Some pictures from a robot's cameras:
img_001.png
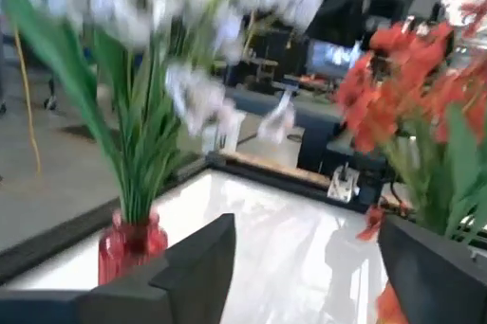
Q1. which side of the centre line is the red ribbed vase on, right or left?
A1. left

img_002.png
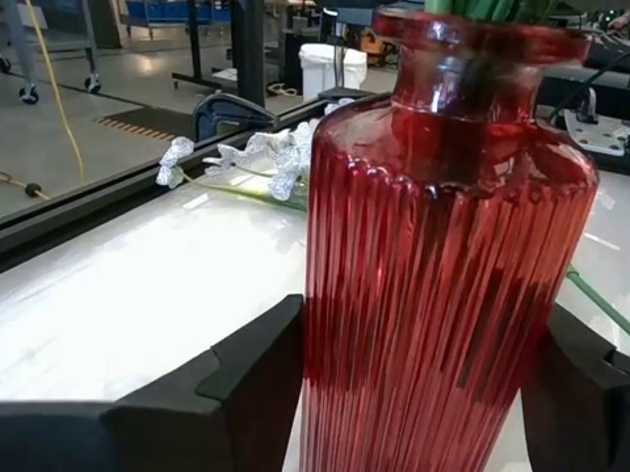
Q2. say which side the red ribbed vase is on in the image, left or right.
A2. right

